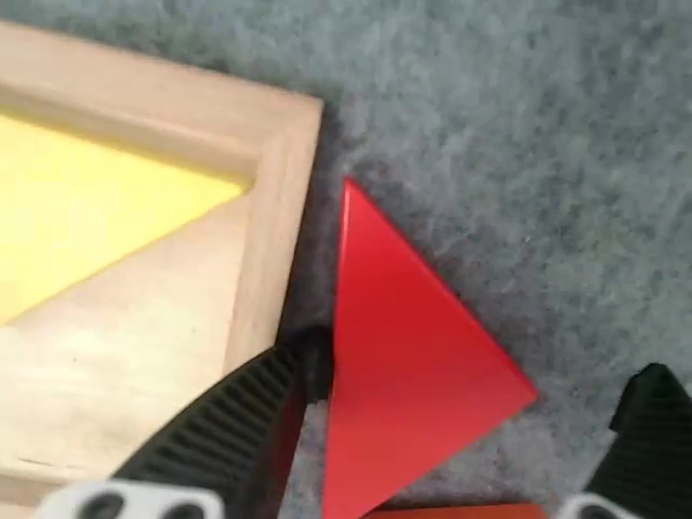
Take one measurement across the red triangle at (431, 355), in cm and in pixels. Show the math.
True span ≈ 4.1 cm
Endpoints: (333, 349), (511, 360)
Span in pixels = sqrt((511 - 333)^2 + (360 - 349)^2) = 178 px
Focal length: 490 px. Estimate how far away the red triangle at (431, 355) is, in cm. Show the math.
Depth = focal length * true span / span in pixels = 490 * 4.1 / 178 = 11.3 cm
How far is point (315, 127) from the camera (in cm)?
9.0
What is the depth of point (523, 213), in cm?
10.6
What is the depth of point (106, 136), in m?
0.095
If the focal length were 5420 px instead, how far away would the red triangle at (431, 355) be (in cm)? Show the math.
Depth = focal length * true span / span in pixels = 5420 * 4.1 / 178 = 124.8 cm
